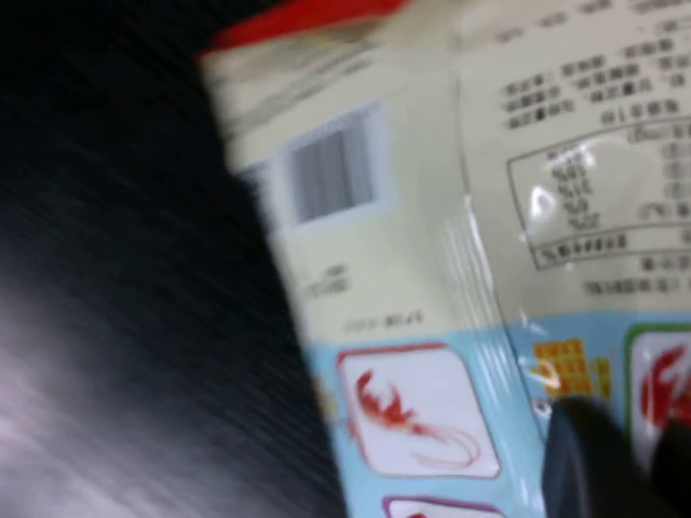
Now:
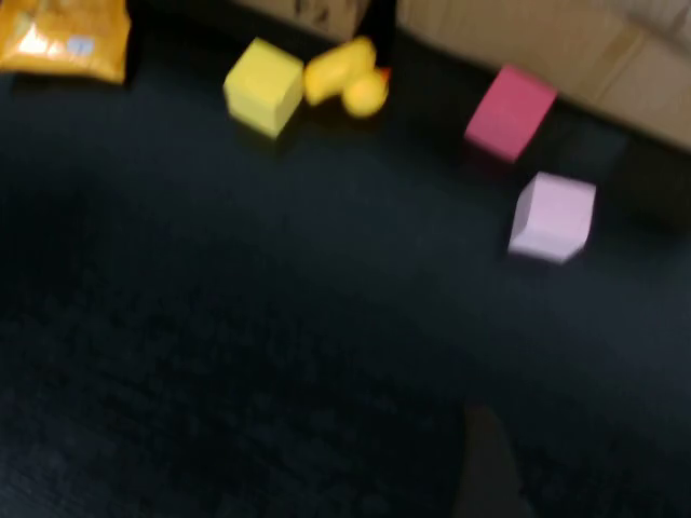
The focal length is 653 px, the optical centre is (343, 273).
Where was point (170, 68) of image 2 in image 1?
out of view
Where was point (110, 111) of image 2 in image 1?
out of view
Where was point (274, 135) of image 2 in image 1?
out of view
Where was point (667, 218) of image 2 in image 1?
out of view
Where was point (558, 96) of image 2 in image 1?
out of view
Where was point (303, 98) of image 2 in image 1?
out of view
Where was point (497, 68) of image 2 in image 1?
out of view
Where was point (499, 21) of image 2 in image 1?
out of view
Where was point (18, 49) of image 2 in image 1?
out of view
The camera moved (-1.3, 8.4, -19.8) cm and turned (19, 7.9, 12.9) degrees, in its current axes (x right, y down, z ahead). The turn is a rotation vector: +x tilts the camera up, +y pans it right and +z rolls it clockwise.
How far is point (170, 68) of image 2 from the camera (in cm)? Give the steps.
Match in image 1: out of view, so can't triangulate
Depth by eye ≈ 45.0 cm
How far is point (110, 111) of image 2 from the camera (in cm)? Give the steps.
Match in image 1: out of view, so can't triangulate
Depth by eye ≈ 43.6 cm
